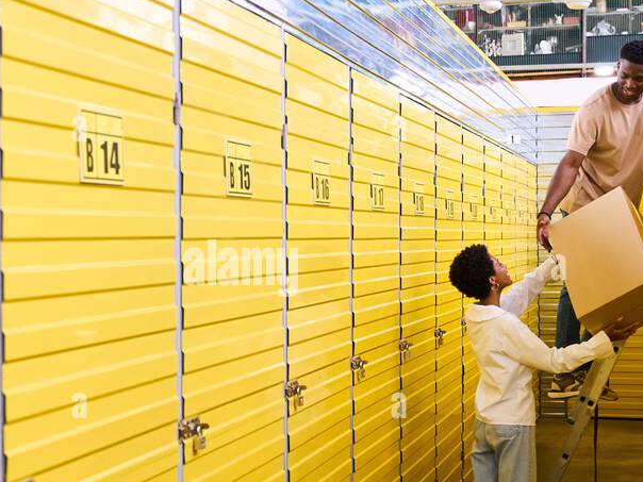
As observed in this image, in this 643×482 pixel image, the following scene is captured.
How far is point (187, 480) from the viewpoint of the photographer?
128 inches

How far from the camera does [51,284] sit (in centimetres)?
248

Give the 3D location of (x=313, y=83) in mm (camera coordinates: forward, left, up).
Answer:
(4570, 35, 622)

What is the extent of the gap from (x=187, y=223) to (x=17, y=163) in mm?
958

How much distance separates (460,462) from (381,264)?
9.09 feet

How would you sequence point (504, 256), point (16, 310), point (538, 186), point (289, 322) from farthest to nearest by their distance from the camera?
point (538, 186) → point (504, 256) → point (289, 322) → point (16, 310)

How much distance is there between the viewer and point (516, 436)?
5.85 meters

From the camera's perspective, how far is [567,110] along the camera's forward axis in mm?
12482

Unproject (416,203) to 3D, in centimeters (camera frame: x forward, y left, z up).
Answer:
(646, -53, 21)

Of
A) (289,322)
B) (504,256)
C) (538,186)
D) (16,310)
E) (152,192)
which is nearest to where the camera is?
(16,310)

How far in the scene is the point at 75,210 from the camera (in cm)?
259

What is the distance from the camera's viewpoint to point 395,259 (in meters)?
5.96

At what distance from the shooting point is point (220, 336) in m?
3.53

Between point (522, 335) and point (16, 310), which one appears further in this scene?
point (522, 335)

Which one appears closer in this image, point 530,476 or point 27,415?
point 27,415

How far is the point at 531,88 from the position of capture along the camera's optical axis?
43.7 feet

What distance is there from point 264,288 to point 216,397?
0.56m

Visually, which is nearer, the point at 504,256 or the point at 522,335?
the point at 522,335

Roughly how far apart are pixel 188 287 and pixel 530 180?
8.96 metres

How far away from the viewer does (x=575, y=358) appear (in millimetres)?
5572

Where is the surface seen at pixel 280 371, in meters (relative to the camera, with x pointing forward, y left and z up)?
(4.11, 0.15, -0.48)

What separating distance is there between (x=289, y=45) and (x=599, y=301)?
2041 mm

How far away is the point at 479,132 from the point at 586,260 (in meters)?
3.43
